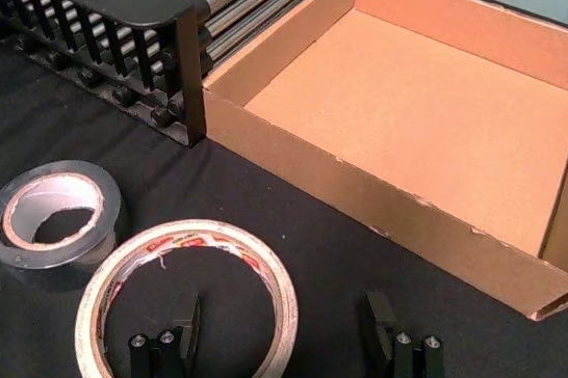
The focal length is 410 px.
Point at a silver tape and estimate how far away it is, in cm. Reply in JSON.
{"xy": [68, 185], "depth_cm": 20.2}
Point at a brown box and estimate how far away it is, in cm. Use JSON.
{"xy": [433, 110], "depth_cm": 27.5}
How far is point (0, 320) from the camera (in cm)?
17.7
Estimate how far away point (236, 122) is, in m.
0.223
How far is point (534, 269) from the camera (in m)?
0.168
